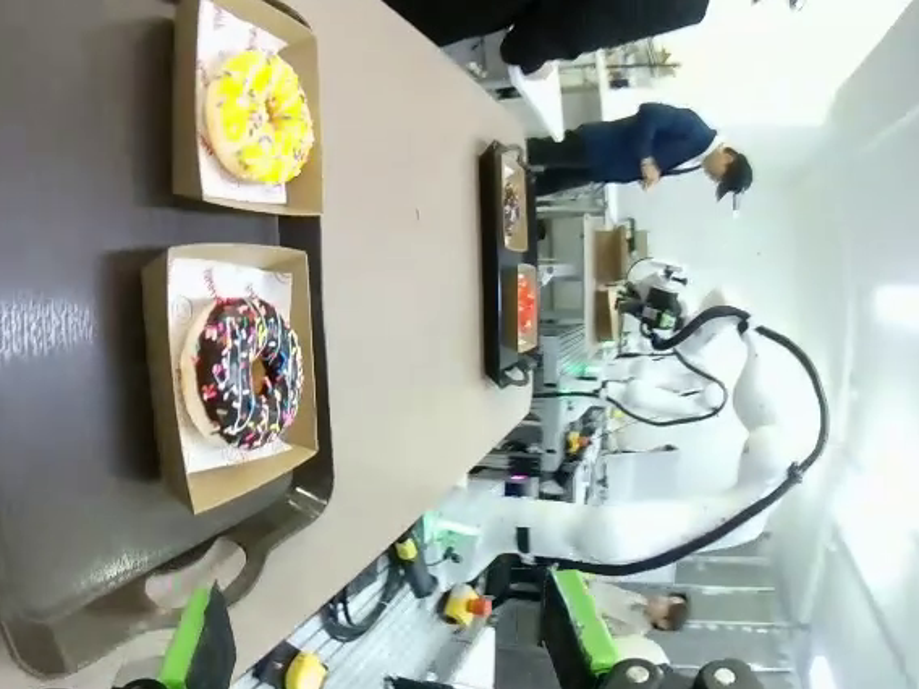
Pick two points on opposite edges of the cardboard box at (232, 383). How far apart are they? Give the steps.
True size ≈ 14.9 cm
Edge pixels: (223, 244), (240, 495)
Size in pixels = √((240 − 223)² + (495 − 244)²) = 252 px
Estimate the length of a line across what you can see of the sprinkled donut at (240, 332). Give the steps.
True size ≈ 8.8 cm
Edge pixels: (241, 300), (241, 448)
Size in pixels = 448 − 300 = 148 px
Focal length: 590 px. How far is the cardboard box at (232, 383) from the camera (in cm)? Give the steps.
Distance = focal length × true size ÷ size in pixels = 590 × 14.9 ÷ 252 = 34.9 cm
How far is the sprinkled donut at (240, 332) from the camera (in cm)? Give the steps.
Distance = focal length × true size ÷ size in pixels = 590 × 8.8 ÷ 148 = 35.1 cm
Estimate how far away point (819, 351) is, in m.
3.809
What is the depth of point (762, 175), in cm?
377.0
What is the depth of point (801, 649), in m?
3.534
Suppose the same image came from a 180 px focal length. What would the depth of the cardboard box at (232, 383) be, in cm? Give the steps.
Distance = focal length × true size ÷ size in pixels = 180 × 14.9 ÷ 252 = 10.6 cm
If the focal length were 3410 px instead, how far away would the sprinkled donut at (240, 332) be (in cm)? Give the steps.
Distance = focal length × true size ÷ size in pixels = 3410 × 8.8 ÷ 148 = 202.8 cm
